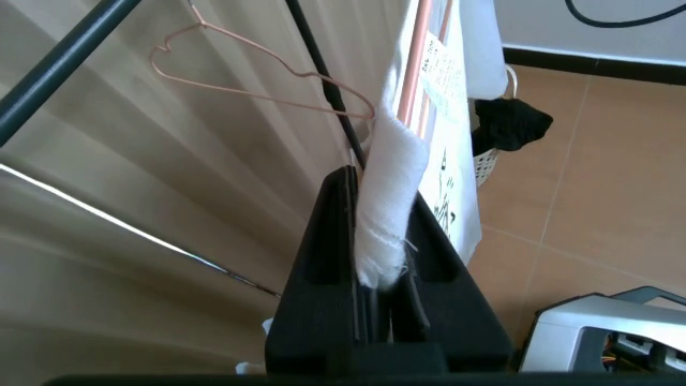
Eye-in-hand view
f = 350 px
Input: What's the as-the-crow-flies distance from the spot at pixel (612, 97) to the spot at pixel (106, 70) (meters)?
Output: 1.692 m
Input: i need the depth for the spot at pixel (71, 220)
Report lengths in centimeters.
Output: 65.5 cm
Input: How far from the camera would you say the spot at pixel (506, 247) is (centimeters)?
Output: 124.5 cm
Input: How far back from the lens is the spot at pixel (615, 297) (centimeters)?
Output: 87.5 cm
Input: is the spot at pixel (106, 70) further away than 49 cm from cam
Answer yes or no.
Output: Yes
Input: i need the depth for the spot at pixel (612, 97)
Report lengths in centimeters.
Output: 136.8 cm
